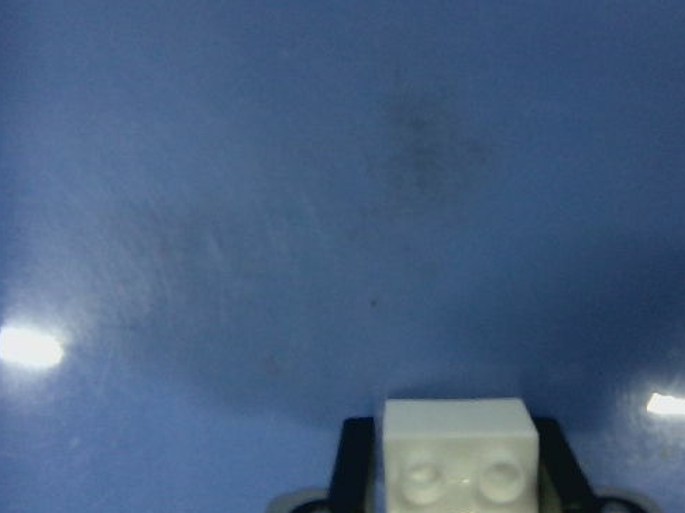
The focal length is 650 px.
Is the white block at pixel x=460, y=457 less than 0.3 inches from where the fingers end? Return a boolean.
false
